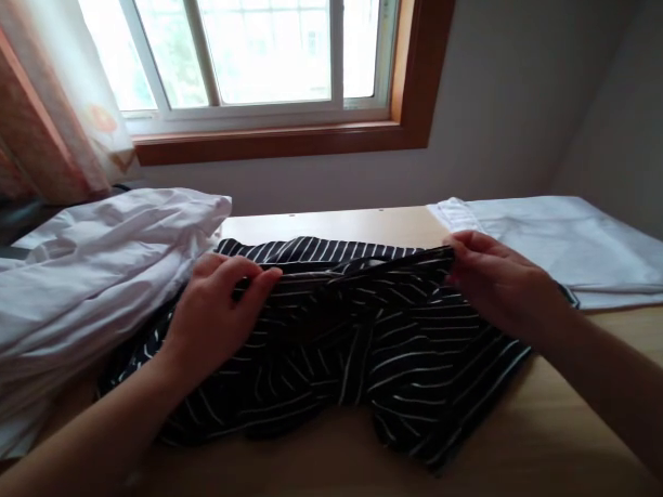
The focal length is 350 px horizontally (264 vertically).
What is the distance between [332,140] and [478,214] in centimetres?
67.0

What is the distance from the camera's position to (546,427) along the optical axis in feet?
0.945

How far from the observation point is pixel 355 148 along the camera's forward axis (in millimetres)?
1150

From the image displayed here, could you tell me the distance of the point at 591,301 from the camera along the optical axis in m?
0.429

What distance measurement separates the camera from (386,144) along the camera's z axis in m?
1.136

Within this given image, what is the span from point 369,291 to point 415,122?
3.377ft

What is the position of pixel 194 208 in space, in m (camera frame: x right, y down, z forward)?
(-0.195, -0.075, 0.481)

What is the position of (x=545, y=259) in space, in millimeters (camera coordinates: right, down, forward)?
(309, 21, 520)

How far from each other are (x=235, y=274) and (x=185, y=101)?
5.955ft

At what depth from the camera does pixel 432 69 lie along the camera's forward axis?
1006 mm

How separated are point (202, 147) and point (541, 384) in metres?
1.088

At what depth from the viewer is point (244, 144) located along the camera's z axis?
1054mm

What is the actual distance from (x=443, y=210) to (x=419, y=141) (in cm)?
61.9

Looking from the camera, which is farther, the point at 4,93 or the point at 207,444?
the point at 4,93

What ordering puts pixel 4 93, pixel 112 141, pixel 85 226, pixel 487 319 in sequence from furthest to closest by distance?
1. pixel 112 141
2. pixel 4 93
3. pixel 85 226
4. pixel 487 319

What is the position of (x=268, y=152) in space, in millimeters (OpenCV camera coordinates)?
(-201, -403, 1092)

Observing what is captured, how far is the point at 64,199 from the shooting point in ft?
2.961

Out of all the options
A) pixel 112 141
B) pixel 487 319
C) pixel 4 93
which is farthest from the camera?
pixel 112 141

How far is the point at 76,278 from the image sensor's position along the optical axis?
32.9 centimetres

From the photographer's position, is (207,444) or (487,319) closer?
(207,444)

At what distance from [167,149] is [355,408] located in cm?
107.6

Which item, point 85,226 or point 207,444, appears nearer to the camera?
point 207,444

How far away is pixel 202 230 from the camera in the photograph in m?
0.531
